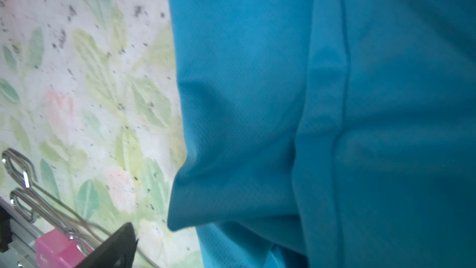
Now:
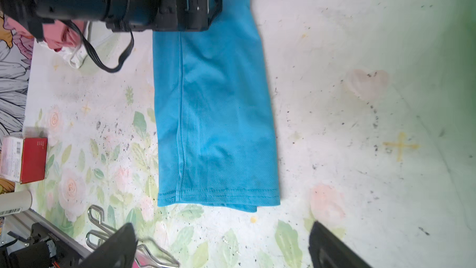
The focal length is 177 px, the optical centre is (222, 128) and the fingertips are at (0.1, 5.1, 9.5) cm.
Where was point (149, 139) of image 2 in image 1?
[122, 27]
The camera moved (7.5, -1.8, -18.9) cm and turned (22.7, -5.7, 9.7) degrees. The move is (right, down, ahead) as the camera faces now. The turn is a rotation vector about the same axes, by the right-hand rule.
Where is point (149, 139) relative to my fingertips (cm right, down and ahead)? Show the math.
Same point in image 1: (122, 27)
Lens distortion: small, but non-square pixels can throw off triangulation
Depth by eye ≈ 31.7 cm
Right of the camera ≈ -13.0 cm
Down from the camera ≈ 1.7 cm
From the fingertips = (right, down, depth) - fingertips = (-13.0, 1.7, 31.7) - (0.1, 5.1, 9.5) = (-13.1, -3.4, 22.2) cm
Between the fingers? no
